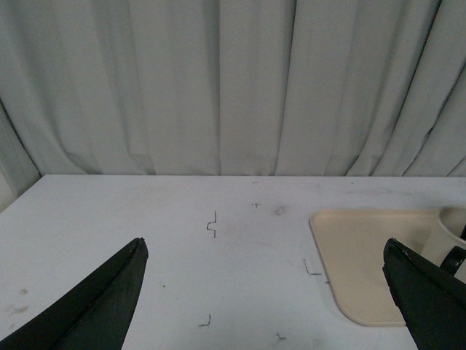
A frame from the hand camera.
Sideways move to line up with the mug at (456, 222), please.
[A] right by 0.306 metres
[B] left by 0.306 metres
A
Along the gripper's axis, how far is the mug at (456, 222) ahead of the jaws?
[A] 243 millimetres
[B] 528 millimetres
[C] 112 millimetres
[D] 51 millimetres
A
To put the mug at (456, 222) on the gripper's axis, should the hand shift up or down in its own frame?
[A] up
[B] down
B
